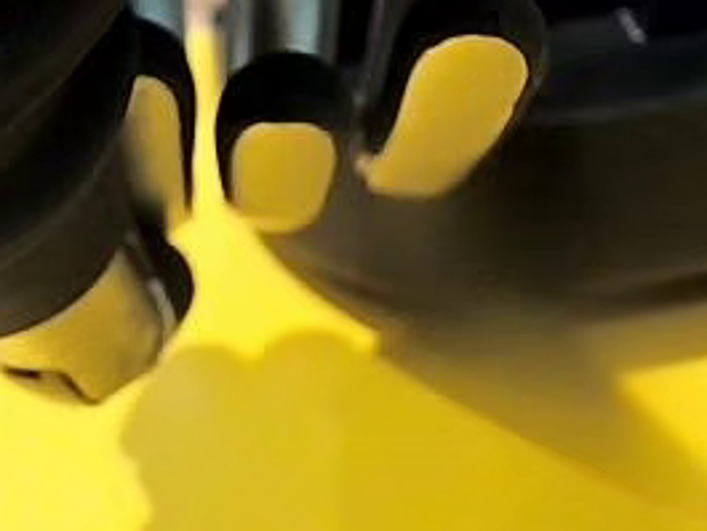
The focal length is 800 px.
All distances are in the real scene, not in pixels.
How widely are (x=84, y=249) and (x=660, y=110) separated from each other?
12.6 centimetres

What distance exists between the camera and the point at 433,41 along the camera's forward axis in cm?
10.6

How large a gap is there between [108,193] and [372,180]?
0.053m

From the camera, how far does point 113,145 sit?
0.245ft

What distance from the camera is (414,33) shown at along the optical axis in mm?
107

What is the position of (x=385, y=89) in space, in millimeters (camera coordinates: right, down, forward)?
(4, -24, 114)

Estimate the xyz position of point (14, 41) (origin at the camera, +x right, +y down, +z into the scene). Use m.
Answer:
(-0.024, -0.016, 0.055)

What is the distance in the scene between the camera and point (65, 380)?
0.319 feet

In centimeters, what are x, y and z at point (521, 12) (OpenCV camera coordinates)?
(2.0, -3.2, 10.9)

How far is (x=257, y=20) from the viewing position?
108 millimetres

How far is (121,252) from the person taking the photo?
0.089 meters

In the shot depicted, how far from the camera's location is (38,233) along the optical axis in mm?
68

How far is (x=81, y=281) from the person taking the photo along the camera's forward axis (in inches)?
3.23

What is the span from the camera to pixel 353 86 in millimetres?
118
